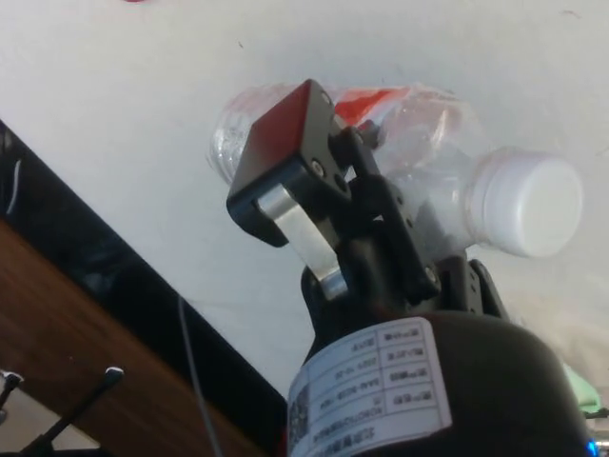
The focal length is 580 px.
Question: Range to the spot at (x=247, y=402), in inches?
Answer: 40.6 inches

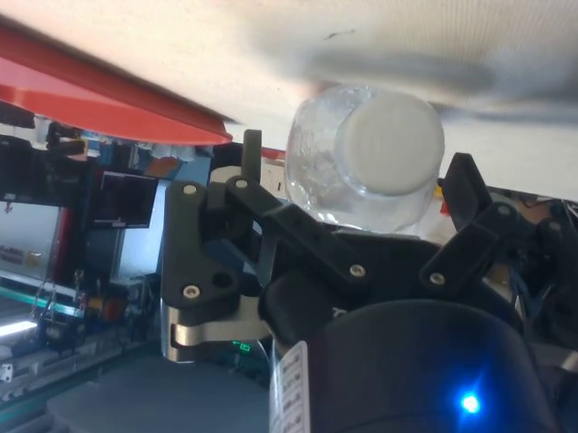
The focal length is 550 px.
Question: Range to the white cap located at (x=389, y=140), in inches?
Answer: 6.6 inches

